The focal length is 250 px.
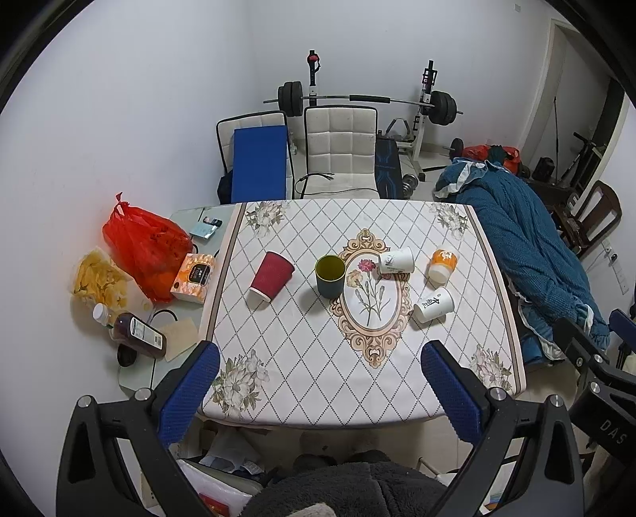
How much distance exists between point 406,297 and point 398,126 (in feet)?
7.129

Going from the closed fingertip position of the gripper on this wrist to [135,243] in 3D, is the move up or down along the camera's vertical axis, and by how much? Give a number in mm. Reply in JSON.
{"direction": "up", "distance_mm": 106}

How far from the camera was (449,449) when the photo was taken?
893mm

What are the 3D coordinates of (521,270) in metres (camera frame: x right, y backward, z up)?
(1.138, -1.031, -0.003)

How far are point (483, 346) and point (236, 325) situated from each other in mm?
658

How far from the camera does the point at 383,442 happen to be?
962 millimetres

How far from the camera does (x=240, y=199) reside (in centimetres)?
119.9

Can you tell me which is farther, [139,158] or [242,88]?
[242,88]

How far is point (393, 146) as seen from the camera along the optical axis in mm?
1973

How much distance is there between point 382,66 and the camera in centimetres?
154.5

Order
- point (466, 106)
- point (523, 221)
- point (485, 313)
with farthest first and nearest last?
1. point (466, 106)
2. point (523, 221)
3. point (485, 313)

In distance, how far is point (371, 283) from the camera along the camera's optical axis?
0.644 m

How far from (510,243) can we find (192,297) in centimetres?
160.5

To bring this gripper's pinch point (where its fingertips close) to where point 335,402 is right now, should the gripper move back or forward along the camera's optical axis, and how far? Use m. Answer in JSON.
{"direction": "forward", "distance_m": 0.354}

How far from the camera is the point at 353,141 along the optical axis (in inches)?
48.83

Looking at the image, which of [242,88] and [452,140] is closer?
[242,88]

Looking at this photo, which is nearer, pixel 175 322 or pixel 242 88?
pixel 175 322

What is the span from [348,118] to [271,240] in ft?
2.906

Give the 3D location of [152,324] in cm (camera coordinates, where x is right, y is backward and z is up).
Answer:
(-50.3, -59.6, -16.3)

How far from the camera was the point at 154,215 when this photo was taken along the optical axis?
592 millimetres

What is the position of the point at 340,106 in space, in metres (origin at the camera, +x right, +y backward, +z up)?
(0.111, -1.107, 0.884)

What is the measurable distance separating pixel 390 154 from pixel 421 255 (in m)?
1.604

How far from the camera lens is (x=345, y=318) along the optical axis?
595 mm

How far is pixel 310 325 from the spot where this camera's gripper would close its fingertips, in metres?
0.469

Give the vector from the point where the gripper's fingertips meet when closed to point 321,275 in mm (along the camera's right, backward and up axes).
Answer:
(6, -455, 21)

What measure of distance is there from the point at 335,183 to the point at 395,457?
1.526 meters

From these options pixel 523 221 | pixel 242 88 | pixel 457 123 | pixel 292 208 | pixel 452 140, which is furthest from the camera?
pixel 452 140
